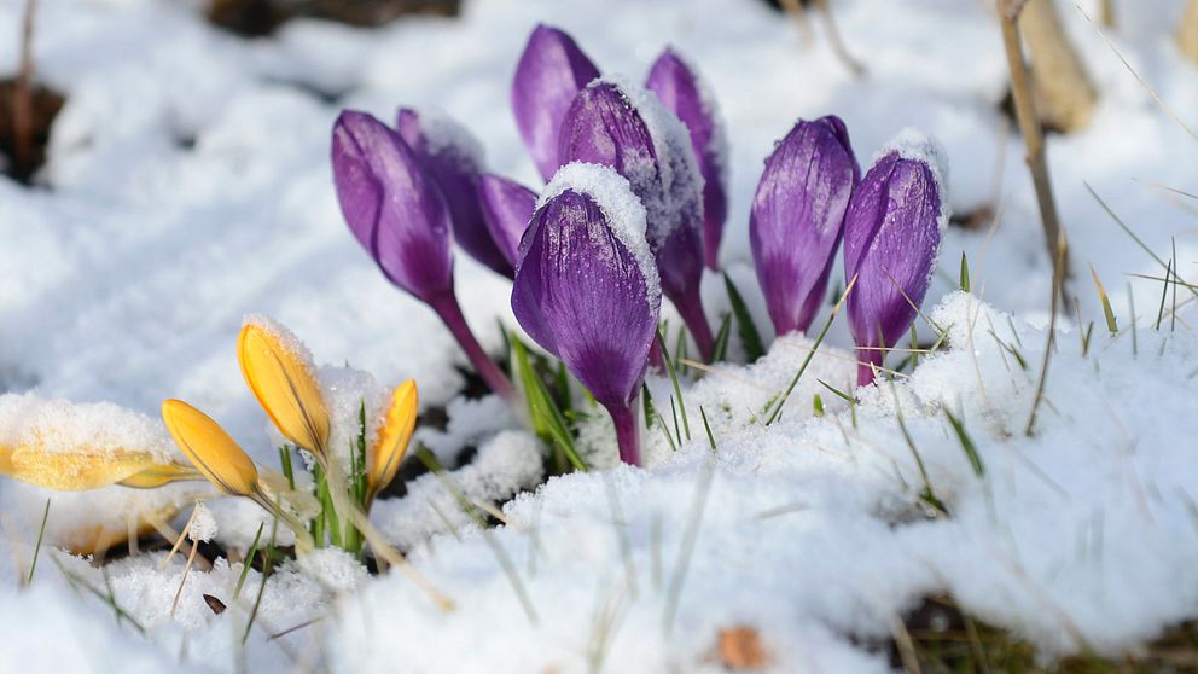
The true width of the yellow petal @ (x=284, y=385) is 0.5 inches.
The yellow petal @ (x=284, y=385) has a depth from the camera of 12.5 inches.
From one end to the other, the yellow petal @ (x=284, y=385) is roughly 1.2 inches.
